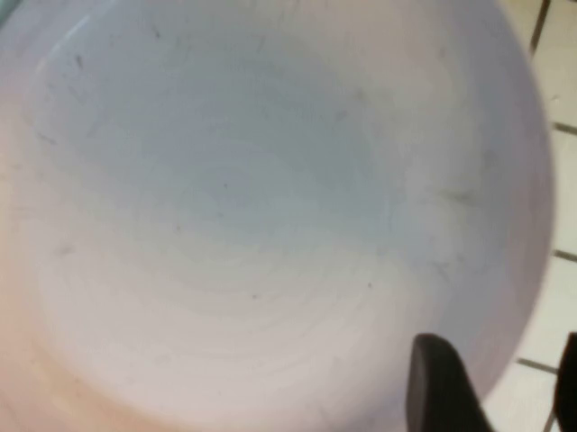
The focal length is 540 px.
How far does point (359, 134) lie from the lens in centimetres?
20.1

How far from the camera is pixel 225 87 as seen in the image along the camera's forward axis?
8.03 inches

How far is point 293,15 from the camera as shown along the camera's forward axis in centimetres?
19.6

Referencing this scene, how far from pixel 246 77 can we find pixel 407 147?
0.212ft

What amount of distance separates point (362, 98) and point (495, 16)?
0.05 meters

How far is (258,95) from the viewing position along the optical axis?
20.3cm

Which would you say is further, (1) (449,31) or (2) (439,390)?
(1) (449,31)

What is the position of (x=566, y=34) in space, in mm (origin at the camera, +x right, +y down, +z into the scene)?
(101, -67, 194)

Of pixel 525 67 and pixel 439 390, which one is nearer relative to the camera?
pixel 439 390

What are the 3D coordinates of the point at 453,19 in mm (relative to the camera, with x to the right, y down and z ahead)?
(58, -69, 186)

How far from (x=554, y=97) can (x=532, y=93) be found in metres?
0.02

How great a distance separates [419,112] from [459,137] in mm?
17

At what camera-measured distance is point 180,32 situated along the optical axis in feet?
0.66

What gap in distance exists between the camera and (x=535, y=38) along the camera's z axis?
19.5 centimetres

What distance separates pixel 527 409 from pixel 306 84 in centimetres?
15.4

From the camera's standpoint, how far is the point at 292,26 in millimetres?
197

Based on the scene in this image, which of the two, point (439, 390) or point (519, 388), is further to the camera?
point (519, 388)

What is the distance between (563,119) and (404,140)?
2.36 inches

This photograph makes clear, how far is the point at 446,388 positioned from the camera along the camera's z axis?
8.9cm

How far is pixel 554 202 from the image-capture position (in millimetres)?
196

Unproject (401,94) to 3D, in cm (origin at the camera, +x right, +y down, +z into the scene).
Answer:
(4.3, -4.6, 19.6)
